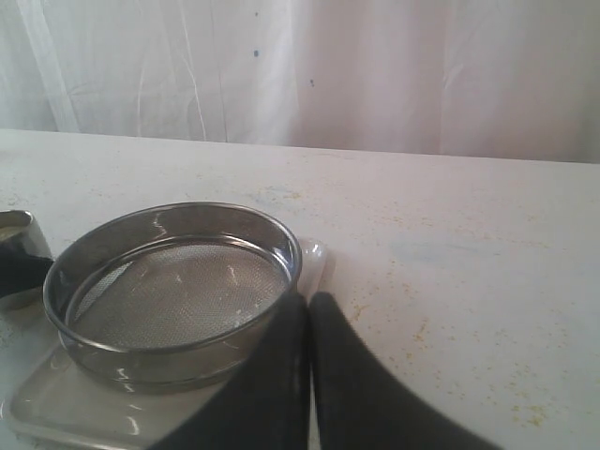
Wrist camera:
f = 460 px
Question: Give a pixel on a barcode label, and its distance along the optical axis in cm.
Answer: I can't find the barcode label in this picture.

